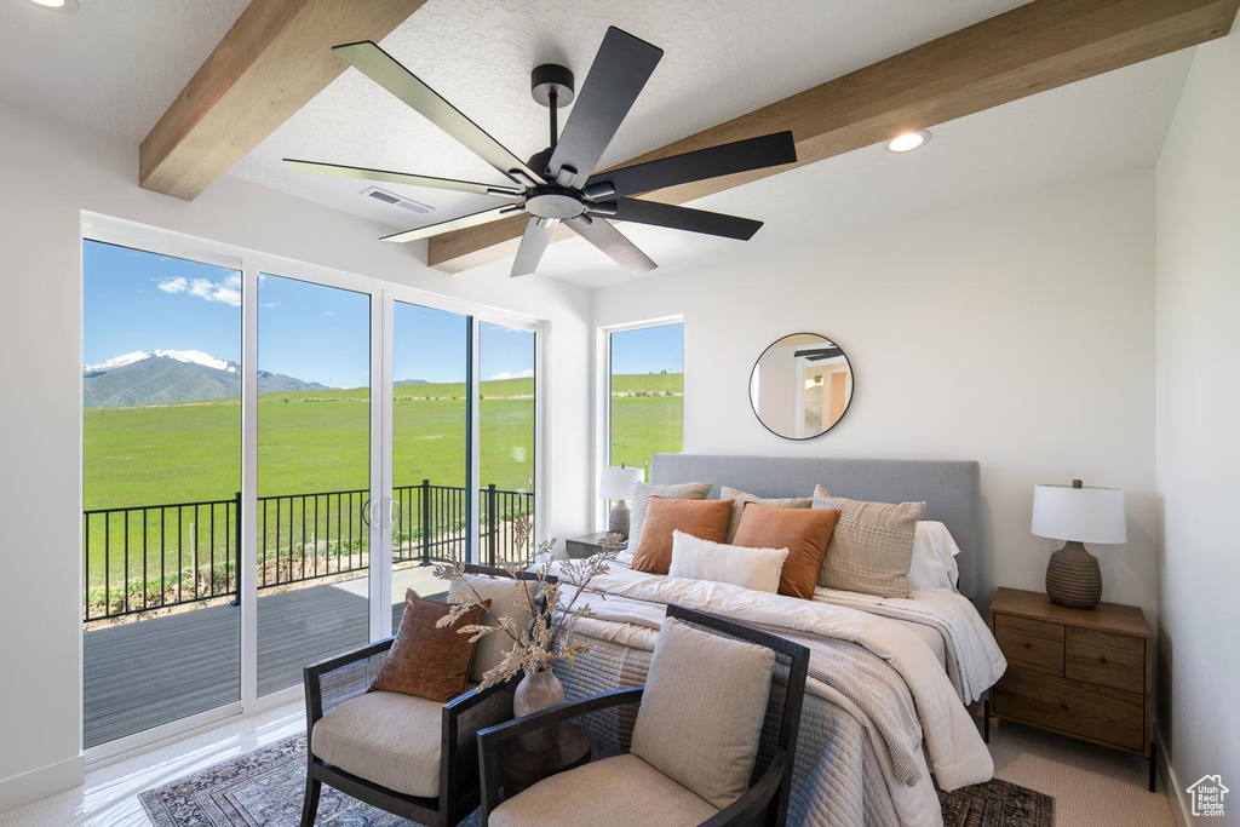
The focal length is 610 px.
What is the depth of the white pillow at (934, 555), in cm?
304.7
